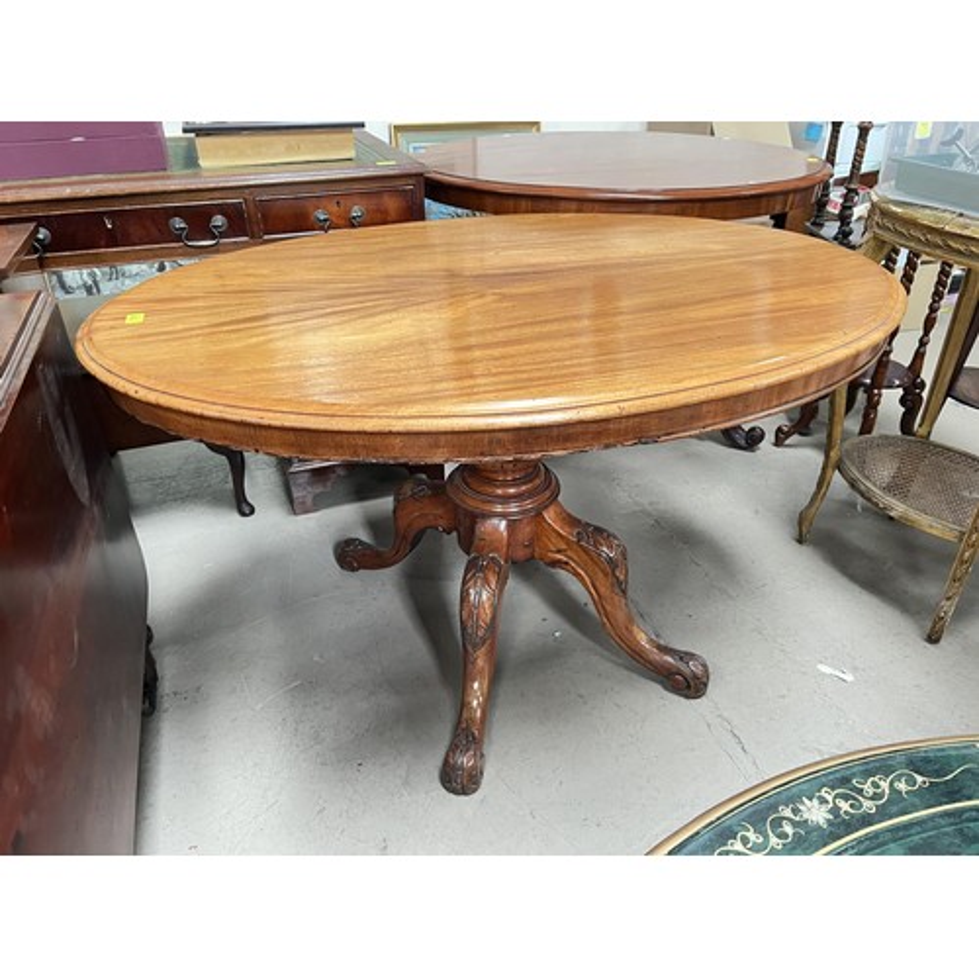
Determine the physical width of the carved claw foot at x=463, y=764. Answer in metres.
Around 0.07 m
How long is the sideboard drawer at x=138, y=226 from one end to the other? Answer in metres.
Around 0.43 m
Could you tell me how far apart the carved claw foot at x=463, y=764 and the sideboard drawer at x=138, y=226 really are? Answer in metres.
Around 1.28 m
